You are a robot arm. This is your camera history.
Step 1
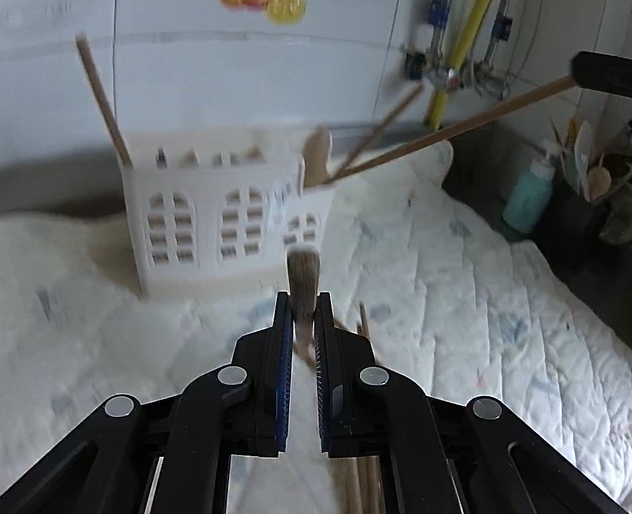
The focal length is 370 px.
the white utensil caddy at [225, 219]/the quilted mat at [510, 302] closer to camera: the white utensil caddy
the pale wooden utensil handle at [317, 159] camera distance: 354 mm
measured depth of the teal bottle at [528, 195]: 523 mm
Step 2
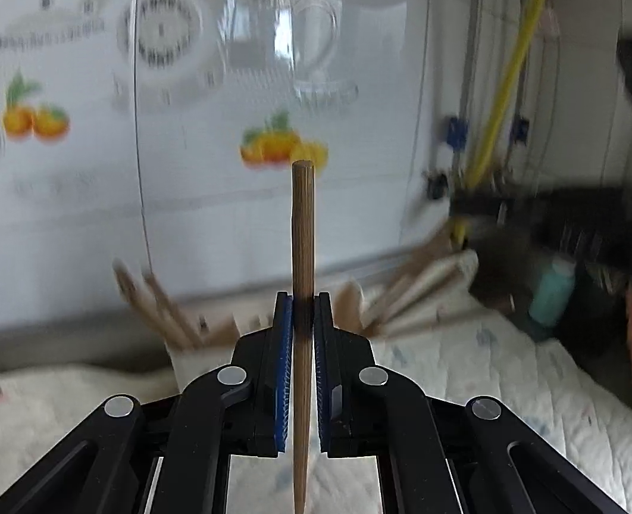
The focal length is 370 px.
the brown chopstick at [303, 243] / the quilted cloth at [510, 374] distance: 461 mm
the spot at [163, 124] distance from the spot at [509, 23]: 524 mm
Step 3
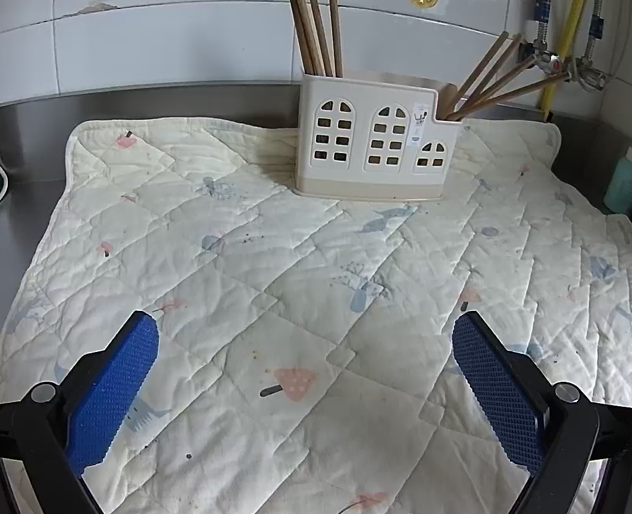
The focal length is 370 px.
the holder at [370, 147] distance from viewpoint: 392 mm
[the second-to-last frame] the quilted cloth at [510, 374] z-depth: 442 mm
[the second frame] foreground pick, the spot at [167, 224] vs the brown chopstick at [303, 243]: the brown chopstick at [303, 243]
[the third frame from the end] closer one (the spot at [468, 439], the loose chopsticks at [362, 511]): the spot at [468, 439]
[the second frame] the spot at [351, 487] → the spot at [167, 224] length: 316 mm
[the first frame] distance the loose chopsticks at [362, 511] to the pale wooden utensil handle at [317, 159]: 311 mm
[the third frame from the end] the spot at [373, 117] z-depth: 474 mm
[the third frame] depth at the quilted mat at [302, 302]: 290 mm
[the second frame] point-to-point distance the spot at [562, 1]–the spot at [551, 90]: 172 mm
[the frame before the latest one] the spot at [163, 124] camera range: 286 mm
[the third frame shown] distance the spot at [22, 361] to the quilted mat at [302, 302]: 227 mm
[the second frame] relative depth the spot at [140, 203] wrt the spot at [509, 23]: -120 mm
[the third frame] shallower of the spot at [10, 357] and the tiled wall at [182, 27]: the spot at [10, 357]
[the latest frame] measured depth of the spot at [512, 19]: 424 mm
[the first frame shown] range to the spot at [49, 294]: 293 mm
